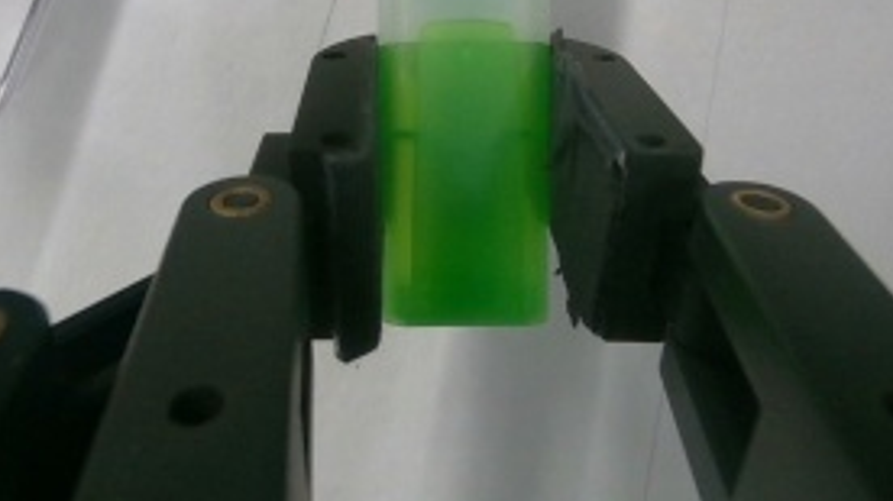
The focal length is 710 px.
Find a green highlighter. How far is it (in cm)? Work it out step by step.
Location: (464, 85)
Endpoints: (378, 52), (547, 50)
Size in the image = √((547 − 378)² + (52 − 50)²) = 169 px
True size ≈ 2.2 cm
Distance = focal length × true size / size in the image = 710 × 2.2 / 169 = 9.2 cm
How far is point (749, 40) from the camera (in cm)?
15.8
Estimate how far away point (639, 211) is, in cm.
8.0
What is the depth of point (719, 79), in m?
0.157
